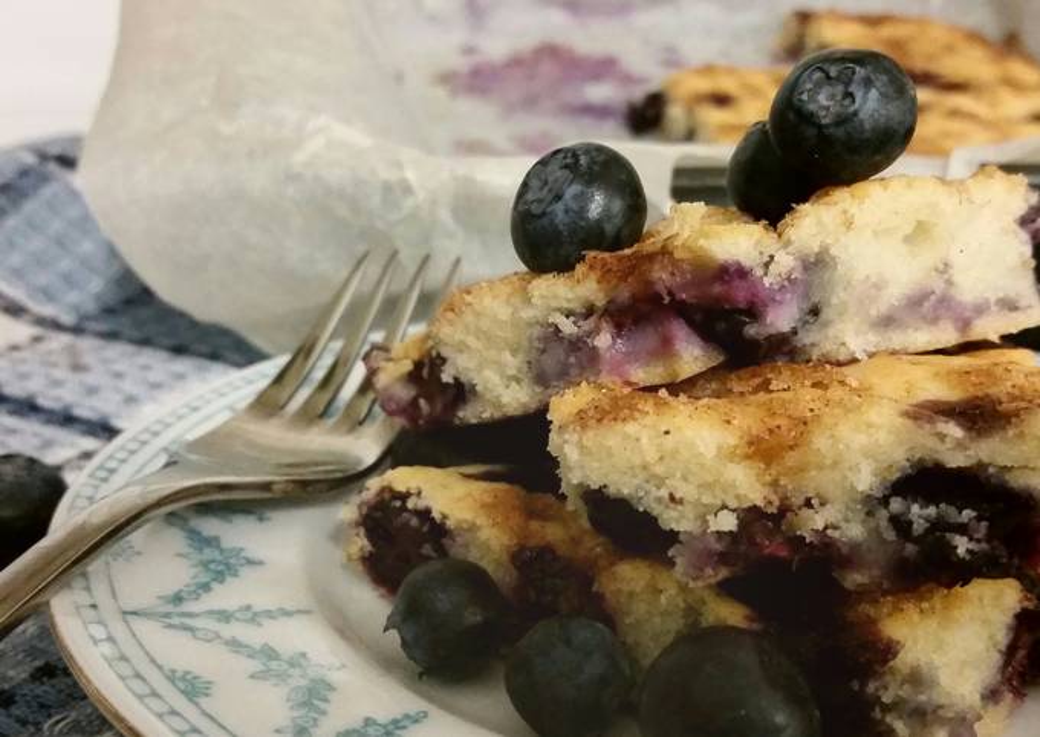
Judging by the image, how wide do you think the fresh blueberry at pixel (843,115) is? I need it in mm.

15 millimeters

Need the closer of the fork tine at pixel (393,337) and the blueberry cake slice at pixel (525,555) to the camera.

the blueberry cake slice

